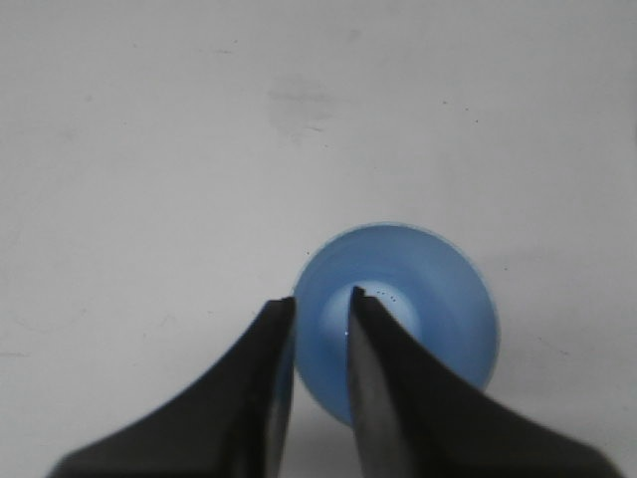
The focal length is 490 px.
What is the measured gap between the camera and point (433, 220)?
0.883ft

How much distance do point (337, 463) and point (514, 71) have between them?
9.44 inches

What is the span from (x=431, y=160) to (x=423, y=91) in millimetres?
44

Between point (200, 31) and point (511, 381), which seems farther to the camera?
point (200, 31)

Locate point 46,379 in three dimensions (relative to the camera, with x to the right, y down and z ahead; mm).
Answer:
(-136, 81, 245)

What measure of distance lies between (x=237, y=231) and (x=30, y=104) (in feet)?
0.471

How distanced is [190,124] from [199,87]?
0.025 metres

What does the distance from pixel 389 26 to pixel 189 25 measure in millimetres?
122

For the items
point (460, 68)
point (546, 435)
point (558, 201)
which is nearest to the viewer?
point (546, 435)

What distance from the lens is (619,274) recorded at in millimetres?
261

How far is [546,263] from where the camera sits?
0.263 m

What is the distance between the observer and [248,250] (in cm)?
26.4

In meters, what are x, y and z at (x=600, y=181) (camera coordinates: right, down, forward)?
(0.157, -0.020, 0.275)

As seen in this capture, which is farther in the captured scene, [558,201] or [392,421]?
[558,201]

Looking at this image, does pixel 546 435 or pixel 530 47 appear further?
pixel 530 47

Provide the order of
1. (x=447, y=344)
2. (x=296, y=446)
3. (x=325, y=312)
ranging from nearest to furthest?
(x=447, y=344), (x=325, y=312), (x=296, y=446)

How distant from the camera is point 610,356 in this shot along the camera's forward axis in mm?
251

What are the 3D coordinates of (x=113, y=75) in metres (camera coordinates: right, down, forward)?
(-0.121, -0.084, 0.290)

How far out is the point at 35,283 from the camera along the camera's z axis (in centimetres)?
25.7

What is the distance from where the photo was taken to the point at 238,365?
0.279 feet

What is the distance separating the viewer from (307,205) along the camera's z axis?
271 mm

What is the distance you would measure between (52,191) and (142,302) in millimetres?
81

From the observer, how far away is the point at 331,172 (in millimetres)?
276
